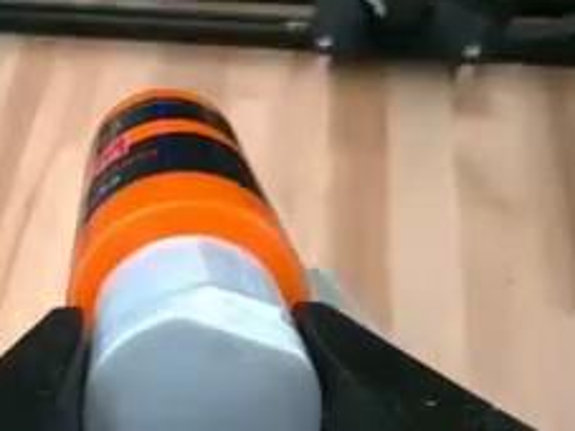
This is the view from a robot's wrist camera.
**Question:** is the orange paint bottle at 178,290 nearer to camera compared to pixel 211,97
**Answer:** Yes

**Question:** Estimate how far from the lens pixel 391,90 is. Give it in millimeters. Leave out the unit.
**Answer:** 647

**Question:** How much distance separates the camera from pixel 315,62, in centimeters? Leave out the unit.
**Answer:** 66.0

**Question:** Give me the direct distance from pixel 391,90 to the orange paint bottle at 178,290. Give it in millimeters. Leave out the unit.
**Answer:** 574

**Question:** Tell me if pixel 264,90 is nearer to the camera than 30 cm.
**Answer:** No

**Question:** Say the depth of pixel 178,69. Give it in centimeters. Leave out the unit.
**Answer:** 64.8

